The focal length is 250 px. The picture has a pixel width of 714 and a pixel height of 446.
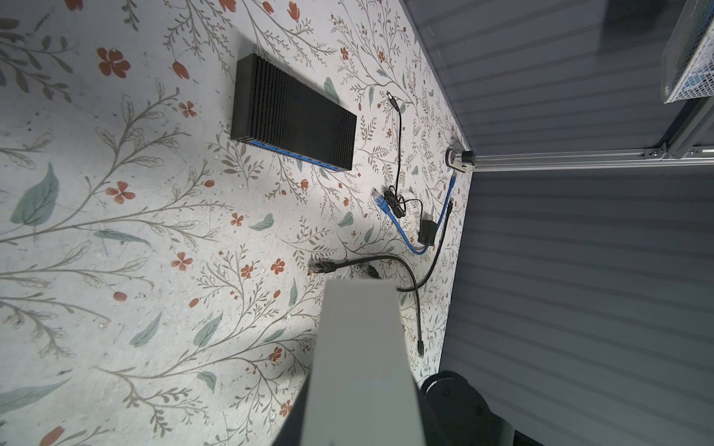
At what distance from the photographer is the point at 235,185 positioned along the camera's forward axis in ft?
0.77

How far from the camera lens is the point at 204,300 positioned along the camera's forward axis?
0.22 m

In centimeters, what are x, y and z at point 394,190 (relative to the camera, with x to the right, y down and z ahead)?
(6.8, -5.6, 45.4)

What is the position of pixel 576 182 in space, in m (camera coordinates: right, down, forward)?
(0.646, -0.113, 0.735)

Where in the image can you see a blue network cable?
(386, 206)

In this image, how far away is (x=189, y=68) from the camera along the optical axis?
0.648 ft

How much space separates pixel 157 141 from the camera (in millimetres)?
187

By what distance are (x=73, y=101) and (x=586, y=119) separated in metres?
0.88

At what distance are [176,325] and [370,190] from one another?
292 mm

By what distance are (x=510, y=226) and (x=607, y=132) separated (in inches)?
12.51

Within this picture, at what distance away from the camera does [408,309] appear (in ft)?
1.80

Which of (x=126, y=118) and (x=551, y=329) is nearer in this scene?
(x=126, y=118)

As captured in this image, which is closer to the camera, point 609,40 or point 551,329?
point 609,40

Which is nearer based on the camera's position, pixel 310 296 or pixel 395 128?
pixel 310 296

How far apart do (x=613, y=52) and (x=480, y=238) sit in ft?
1.72

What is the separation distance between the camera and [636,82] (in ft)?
1.60

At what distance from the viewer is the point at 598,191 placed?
70.1 cm

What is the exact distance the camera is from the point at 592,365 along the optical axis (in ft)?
2.04
